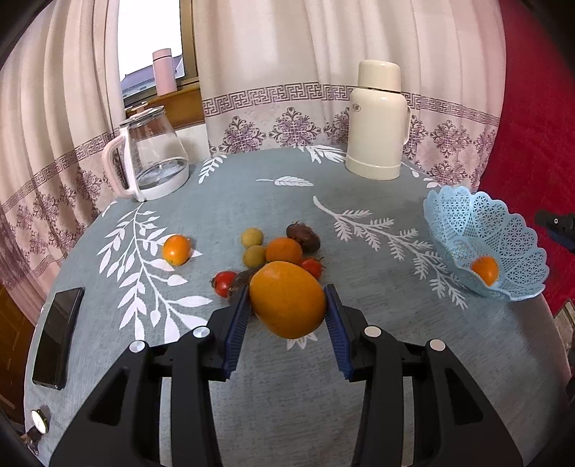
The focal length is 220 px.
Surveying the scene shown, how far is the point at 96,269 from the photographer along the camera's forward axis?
250mm

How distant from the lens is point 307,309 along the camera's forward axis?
0.335ft

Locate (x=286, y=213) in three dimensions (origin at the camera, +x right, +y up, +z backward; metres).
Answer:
(0.002, 0.032, -0.327)

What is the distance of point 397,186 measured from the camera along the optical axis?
15.14 inches

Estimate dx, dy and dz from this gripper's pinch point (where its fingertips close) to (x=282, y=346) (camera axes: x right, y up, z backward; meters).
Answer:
(-0.002, -0.062, -0.045)

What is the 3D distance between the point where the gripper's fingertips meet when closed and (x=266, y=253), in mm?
108

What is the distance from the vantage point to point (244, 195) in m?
0.380

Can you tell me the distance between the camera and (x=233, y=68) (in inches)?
17.74

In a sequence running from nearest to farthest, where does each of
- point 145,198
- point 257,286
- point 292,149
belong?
1. point 257,286
2. point 145,198
3. point 292,149

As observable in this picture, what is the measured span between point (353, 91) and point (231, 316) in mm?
444

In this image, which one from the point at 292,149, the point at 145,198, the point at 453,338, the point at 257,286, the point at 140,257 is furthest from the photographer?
the point at 292,149

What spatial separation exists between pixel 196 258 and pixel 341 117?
1.931ft

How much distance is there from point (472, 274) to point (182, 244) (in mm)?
321

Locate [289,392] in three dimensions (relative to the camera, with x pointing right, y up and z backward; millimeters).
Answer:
(3, -122, -140)

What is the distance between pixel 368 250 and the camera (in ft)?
0.844

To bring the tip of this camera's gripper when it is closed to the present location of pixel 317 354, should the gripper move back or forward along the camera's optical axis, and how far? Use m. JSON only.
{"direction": "forward", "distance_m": 0.036}

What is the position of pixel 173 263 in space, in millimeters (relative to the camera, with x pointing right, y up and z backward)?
(-140, -35, -251)

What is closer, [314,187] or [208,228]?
[208,228]

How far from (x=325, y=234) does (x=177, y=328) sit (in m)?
0.211

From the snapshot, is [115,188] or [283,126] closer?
[115,188]

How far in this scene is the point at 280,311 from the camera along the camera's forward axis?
101mm

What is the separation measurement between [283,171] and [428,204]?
0.963ft

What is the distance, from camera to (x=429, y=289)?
201mm

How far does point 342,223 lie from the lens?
299 mm

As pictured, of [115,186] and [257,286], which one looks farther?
[115,186]

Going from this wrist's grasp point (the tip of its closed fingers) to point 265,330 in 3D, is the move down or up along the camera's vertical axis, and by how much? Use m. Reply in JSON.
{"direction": "down", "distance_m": 0.052}

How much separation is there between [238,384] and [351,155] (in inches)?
17.39
